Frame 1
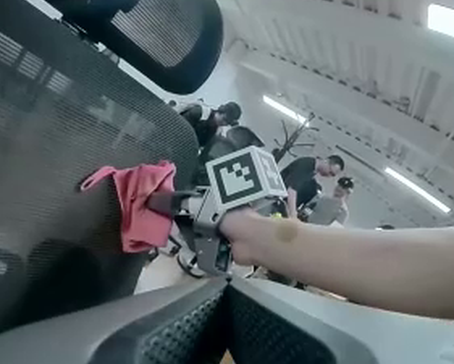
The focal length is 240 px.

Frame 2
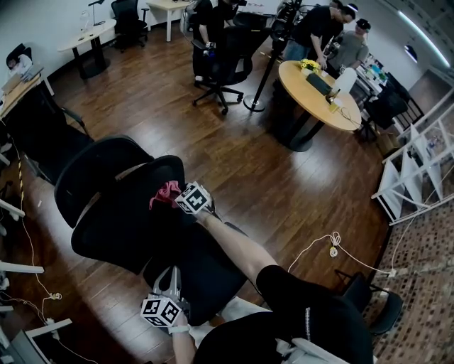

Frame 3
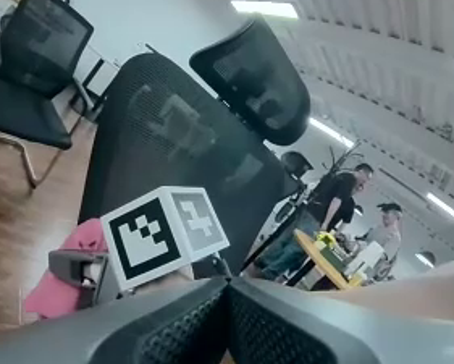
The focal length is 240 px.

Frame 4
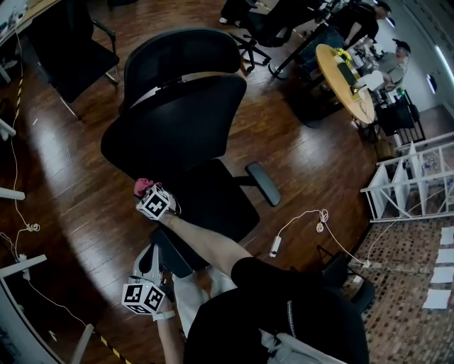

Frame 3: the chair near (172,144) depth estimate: 380 millimeters
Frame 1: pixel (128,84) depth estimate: 301 millimeters
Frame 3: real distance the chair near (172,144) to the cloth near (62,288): 252 millimeters
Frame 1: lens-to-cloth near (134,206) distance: 341 millimeters
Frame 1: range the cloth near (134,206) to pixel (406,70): 3086 millimeters
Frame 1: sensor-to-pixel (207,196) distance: 297 millimeters
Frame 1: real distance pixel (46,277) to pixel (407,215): 5366 millimeters
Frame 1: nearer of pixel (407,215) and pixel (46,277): Pixel (46,277)
